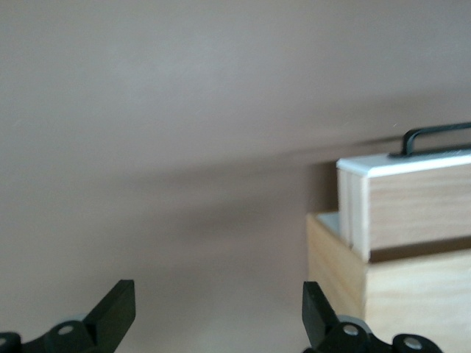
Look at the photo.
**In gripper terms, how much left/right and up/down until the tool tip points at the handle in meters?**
right by 0.235 meters, then up by 0.096 meters

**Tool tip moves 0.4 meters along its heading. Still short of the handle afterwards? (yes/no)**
no

